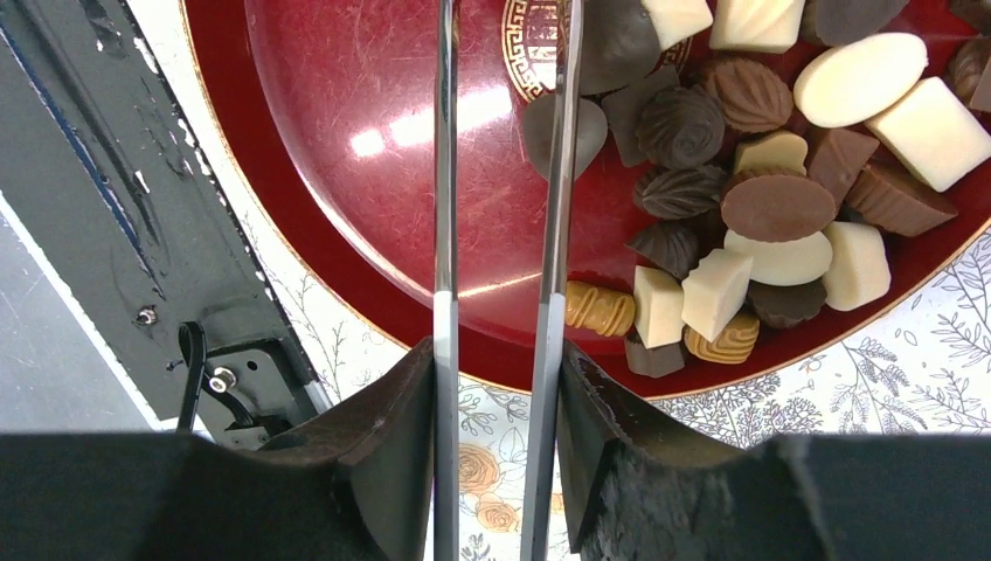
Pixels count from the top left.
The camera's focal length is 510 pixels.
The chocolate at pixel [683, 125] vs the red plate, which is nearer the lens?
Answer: chocolate
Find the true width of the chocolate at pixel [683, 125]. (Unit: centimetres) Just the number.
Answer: 2.8
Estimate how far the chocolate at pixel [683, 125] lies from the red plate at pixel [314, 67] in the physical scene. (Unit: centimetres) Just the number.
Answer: 14.8
